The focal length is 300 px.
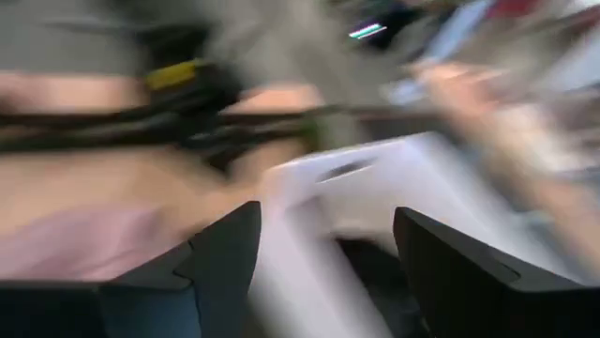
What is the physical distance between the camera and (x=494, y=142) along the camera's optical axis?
1.006 meters

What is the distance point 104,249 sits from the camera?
40.4cm

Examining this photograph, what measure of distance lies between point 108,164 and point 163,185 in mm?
90

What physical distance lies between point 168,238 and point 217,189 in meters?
0.116

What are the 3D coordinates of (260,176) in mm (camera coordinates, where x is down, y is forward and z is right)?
(11, 578, -76)

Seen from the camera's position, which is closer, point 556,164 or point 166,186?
point 166,186

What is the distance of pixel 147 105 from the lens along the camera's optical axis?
0.540m

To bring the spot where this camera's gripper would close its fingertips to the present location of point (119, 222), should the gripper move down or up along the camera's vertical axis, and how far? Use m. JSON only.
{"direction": "down", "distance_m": 0.056}

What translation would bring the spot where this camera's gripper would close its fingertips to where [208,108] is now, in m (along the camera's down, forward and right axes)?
(-0.093, 0.262, -0.122)

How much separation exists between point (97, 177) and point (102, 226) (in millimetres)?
84

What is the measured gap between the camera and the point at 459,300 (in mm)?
71

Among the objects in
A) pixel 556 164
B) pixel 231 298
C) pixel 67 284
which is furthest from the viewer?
pixel 556 164

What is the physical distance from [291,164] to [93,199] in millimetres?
318

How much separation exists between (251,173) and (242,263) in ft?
1.623

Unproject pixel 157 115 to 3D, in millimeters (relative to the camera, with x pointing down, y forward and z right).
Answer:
(-95, 534, -252)

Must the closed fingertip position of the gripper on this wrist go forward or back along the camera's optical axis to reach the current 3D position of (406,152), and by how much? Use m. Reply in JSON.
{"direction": "forward", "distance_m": 0.357}

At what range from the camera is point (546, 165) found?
94.1 cm

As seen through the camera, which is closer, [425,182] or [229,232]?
[229,232]

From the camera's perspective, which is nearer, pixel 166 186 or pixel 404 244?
pixel 404 244

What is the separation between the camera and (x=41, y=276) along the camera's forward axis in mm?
362

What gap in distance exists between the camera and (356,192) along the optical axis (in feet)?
1.540

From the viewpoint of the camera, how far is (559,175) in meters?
0.959

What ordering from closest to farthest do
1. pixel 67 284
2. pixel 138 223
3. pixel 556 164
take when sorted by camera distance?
1. pixel 67 284
2. pixel 138 223
3. pixel 556 164

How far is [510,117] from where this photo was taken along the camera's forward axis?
1041 mm

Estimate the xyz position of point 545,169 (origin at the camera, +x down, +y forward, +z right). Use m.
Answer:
(-0.002, 0.940, 0.762)

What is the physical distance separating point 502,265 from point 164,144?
0.558m

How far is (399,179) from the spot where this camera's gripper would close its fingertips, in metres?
0.399
